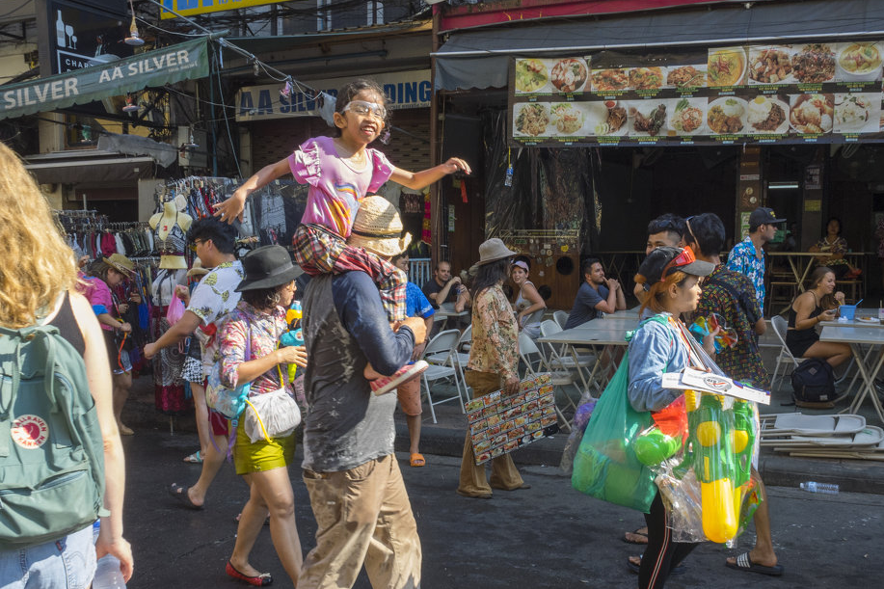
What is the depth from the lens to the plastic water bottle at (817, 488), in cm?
607.8
